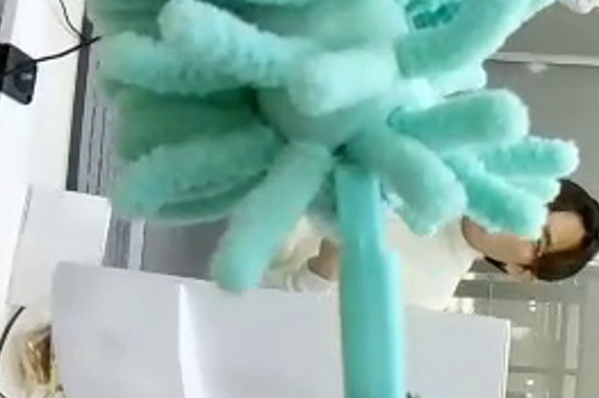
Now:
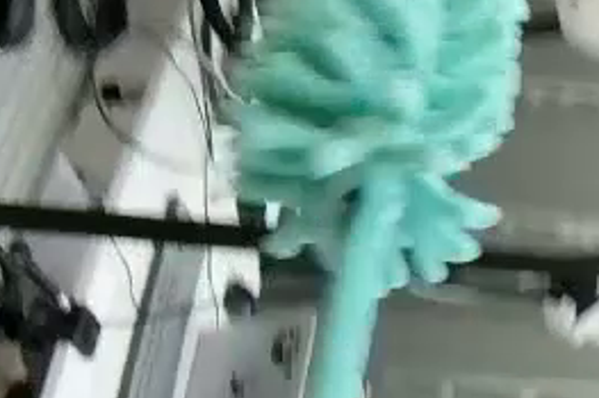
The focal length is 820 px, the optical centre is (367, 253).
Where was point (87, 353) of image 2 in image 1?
[25, 96]
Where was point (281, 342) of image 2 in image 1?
hidden
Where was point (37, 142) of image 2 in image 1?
out of view
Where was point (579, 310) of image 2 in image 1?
out of view
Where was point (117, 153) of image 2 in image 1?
out of view
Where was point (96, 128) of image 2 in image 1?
out of view
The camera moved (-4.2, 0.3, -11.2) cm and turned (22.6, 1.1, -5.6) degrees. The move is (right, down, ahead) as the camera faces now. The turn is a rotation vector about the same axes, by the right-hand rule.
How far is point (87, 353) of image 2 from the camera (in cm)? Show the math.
Match in image 1: (25, 96)
Lens distortion: too large to triangulate
Estimated depth ≈ 87.0 cm
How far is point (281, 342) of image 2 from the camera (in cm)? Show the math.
Match in image 1: hidden, so can't triangulate
Estimated depth ≈ 115.8 cm
